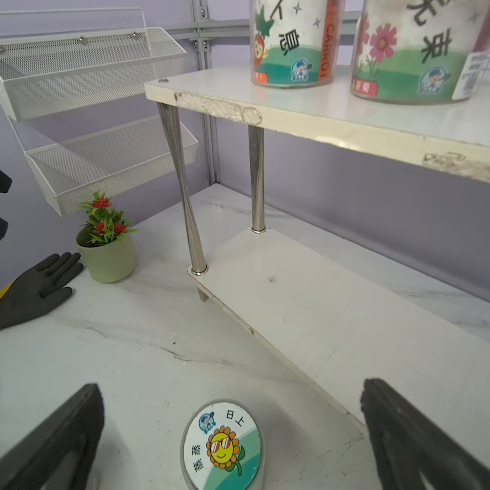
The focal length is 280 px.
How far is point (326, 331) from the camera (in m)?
0.38
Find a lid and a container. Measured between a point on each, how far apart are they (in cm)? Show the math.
Lid: at (223, 437), depth ≈ 27.3 cm
Container: at (421, 41), depth ≈ 16.9 cm
Difference across the image ≈ 32.3 cm
Depth difference = 27.3 - 16.9 = 10.4 cm
Distance = √(difference across the image² + depth difference²) = √(32.3² + 10.4²) = 33.9 cm
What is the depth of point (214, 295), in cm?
44.6
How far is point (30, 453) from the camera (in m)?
0.07
